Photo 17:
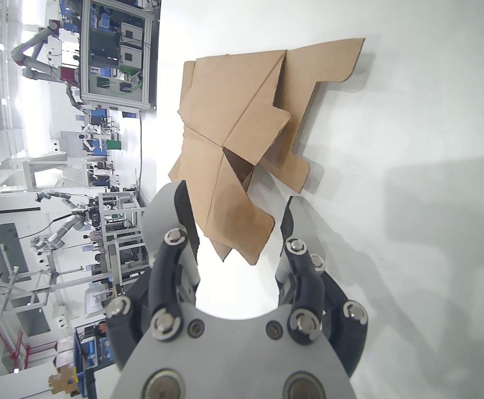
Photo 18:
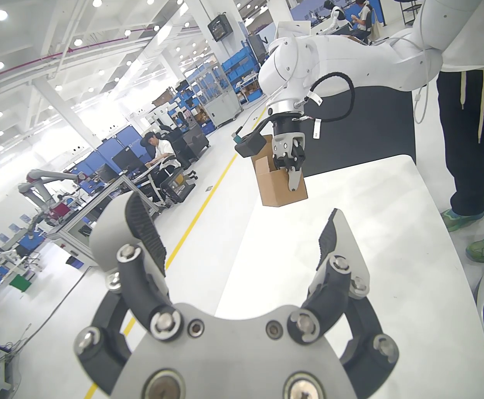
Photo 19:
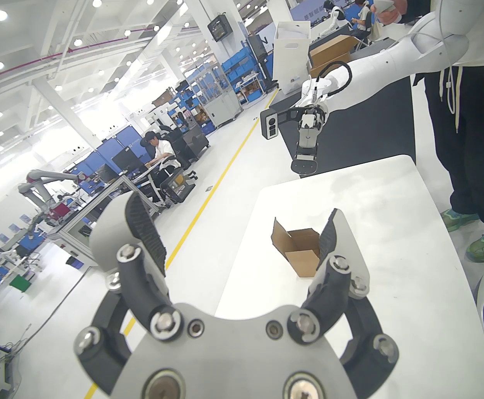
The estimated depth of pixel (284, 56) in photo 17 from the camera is 12.1 centimetres.
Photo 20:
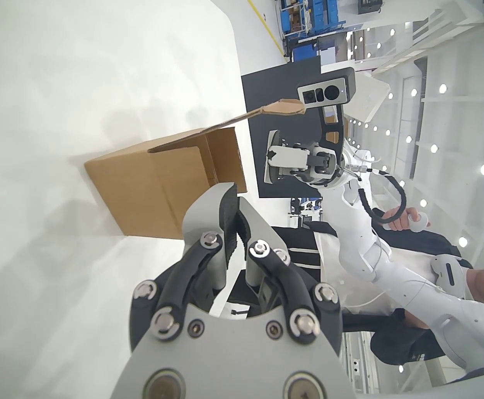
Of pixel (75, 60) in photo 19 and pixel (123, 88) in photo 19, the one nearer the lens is pixel (75, 60) in photo 19.
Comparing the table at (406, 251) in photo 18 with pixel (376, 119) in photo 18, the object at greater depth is pixel (376, 119) in photo 18.
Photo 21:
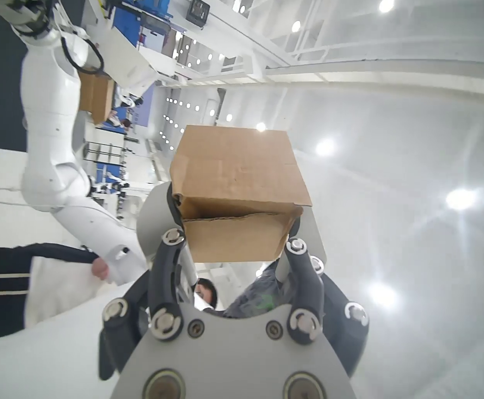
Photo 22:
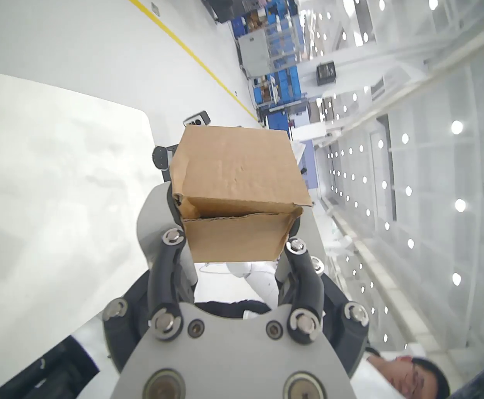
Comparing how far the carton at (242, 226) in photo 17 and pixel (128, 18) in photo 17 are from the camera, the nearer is the carton at (242, 226) in photo 17.
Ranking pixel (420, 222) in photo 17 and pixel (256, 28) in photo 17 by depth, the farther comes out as pixel (256, 28) in photo 17.
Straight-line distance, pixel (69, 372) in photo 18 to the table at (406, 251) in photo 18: 284.8 centimetres.
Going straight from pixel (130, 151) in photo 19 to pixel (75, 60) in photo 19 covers 527.9 centimetres.
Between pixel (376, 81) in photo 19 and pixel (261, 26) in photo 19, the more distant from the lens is pixel (261, 26) in photo 19.
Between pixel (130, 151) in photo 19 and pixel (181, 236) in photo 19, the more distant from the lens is pixel (130, 151) in photo 19.
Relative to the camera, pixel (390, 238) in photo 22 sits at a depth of 765.7 centimetres.
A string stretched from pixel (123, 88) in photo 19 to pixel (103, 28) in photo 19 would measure 190.9 centimetres.
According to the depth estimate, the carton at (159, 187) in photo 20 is 13.5 centimetres from the camera.
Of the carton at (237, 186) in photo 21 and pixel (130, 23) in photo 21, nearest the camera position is the carton at (237, 186) in photo 21.
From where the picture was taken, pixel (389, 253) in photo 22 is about 757.8 centimetres away.
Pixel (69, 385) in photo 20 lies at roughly 12.4 centimetres from the camera.
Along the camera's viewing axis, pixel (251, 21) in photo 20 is 279.4 centimetres out.
